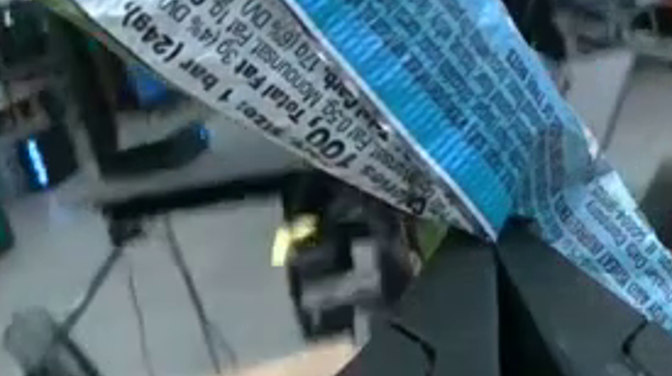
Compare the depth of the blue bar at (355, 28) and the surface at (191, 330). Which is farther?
surface at (191, 330)
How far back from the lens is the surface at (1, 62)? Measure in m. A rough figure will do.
4.9
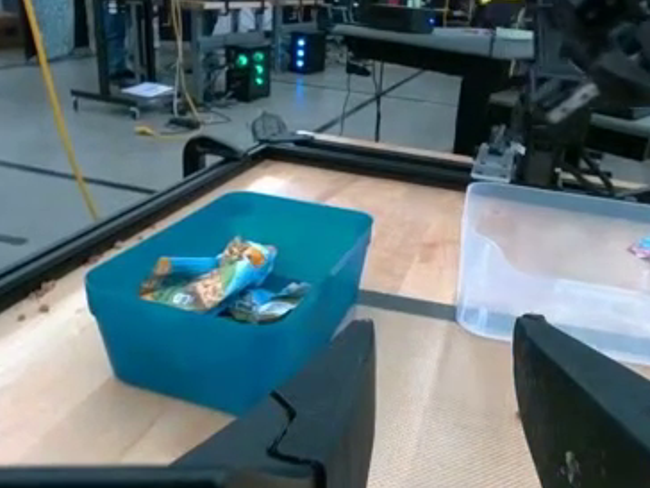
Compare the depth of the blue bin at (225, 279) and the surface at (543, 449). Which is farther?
blue bin at (225, 279)
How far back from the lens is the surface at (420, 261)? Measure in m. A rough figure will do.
0.5
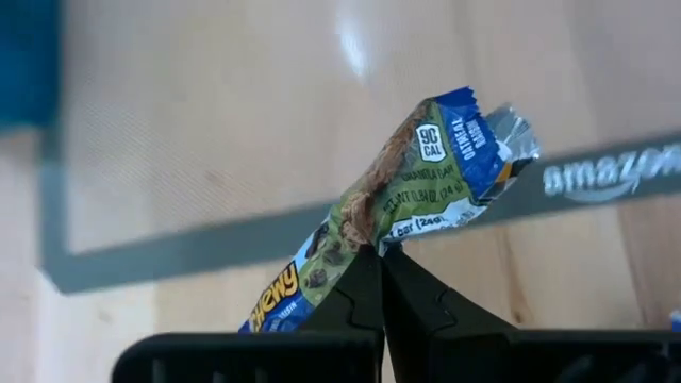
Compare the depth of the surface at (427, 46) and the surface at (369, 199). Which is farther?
surface at (427, 46)
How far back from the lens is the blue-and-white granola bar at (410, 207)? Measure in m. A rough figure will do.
0.1
